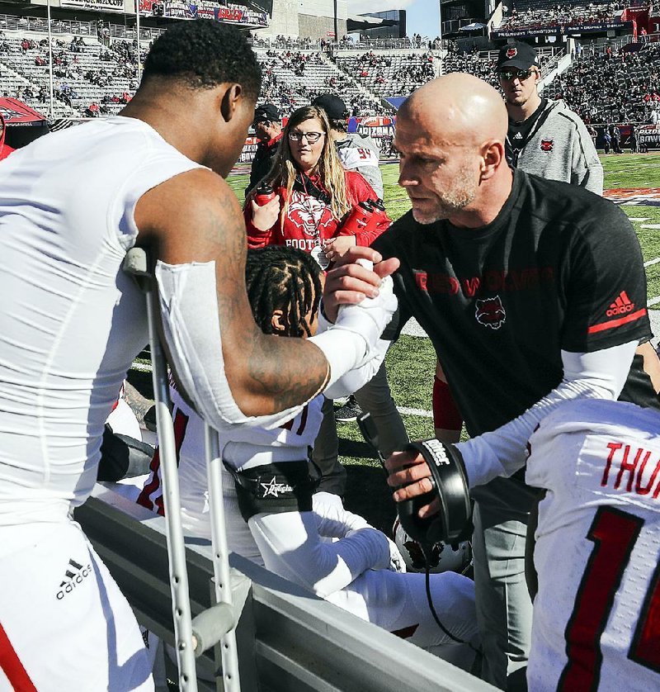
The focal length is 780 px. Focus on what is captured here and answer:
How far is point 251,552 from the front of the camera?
90.7 inches

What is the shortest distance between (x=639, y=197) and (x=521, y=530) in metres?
15.8

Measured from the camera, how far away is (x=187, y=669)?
57.0 inches

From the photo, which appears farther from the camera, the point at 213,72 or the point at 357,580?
the point at 357,580

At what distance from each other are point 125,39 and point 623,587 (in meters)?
60.4

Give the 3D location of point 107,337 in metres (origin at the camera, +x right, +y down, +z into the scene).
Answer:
(-0.44, -0.02, 1.54)

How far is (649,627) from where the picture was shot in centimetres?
124

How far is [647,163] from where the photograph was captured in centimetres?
2564

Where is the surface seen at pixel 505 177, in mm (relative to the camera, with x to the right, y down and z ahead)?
(534, -512, 2379)

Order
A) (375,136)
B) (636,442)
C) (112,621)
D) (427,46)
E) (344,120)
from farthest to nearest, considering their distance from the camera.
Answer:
(427,46) → (375,136) → (344,120) → (112,621) → (636,442)

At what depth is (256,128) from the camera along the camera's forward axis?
302 inches

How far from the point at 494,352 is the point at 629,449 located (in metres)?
1.13

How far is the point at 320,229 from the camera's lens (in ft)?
15.8

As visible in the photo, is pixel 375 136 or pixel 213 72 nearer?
pixel 213 72

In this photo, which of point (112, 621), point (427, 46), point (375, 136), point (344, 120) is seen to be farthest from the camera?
point (427, 46)

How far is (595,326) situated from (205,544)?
123 centimetres

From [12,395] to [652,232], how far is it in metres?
12.0

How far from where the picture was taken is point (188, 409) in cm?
227

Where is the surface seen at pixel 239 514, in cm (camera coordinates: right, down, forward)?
(-26, 48, 223)

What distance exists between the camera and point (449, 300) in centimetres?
249

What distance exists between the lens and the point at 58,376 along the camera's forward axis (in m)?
1.53

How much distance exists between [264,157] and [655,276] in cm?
470

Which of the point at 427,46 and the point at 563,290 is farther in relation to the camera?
the point at 427,46
